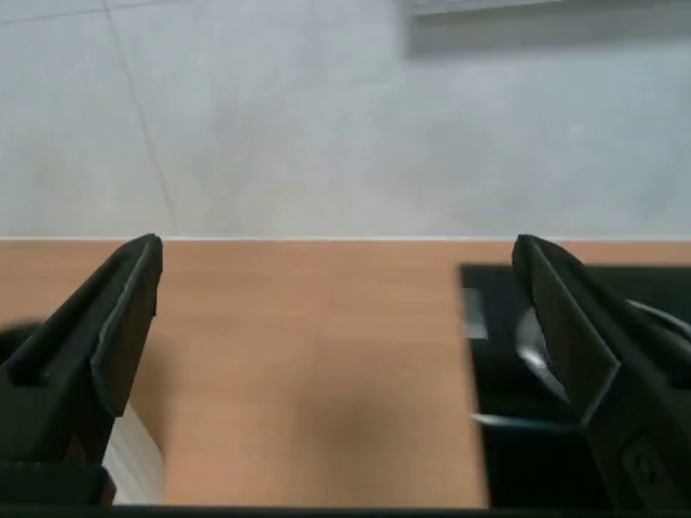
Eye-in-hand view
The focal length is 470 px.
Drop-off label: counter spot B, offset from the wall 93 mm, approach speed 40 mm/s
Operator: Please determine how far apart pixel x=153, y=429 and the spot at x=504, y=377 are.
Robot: 42.9 cm
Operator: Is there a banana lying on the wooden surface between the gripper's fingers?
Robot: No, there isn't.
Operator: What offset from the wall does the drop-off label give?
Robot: The label gives an offset of 93 mm from the wall.
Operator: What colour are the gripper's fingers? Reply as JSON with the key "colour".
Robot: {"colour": "black"}
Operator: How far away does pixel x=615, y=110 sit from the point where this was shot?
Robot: 67.4 cm
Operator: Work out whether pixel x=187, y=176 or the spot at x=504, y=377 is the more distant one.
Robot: Pixel x=187, y=176
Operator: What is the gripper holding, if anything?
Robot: Nothing; it's open and empty.
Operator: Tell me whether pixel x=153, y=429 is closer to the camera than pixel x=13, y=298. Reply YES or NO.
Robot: YES
